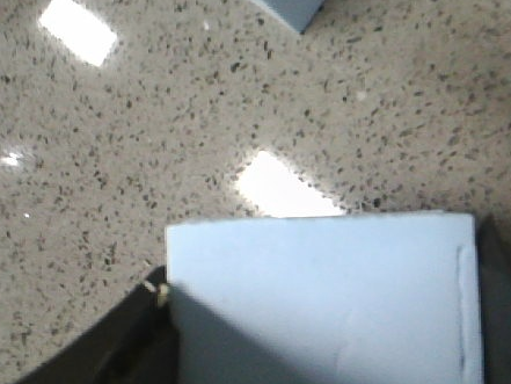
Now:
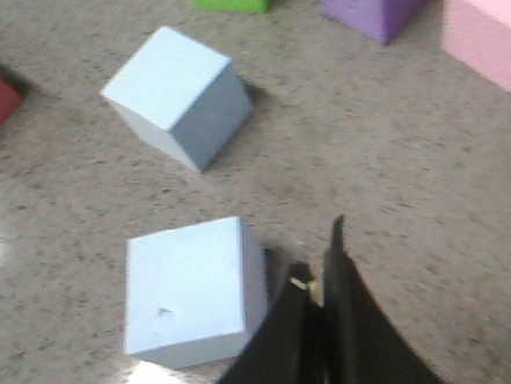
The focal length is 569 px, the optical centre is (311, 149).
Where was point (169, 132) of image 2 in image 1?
out of view
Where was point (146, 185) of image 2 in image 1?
[199, 52]
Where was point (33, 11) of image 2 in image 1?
out of view
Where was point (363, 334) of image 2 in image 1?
on the gripper
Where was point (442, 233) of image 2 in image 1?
out of view
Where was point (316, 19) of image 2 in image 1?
out of view
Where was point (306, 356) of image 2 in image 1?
on the gripper
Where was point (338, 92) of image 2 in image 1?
out of view
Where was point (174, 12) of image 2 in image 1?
out of view
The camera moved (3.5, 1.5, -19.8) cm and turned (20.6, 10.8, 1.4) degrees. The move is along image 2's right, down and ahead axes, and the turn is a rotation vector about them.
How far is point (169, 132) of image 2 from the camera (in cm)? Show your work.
In image 1: out of view, so can't triangulate
Depth by eye ≈ 33.6 cm
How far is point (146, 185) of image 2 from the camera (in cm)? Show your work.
In image 1: (199, 52)
Lens distortion: small
Corrected for the turn = (199, 52) rotated by (-20.6, -10.8, -1.4) degrees = (80, 264)
Shift in y = 264 - 185 = 79 px
Pixels from centre = 264 - 149 = 115 px
Depth = (focal length × move down - pixels from centre × move ahead) / shift = (569 × 1.5 - 115 × (-19.8)) / 79 = (853.5 - (-2277)) / 79 = 3130.5 / 79 = 39.6 cm
